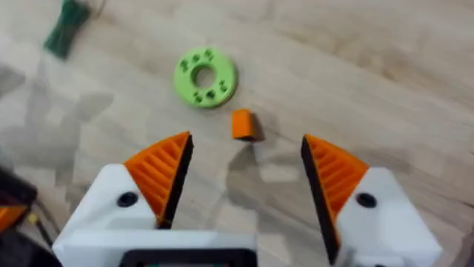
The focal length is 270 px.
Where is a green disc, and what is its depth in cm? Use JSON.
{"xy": [200, 58], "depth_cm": 38.2}
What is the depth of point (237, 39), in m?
0.40
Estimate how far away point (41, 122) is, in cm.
42.9
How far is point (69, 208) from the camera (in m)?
0.41
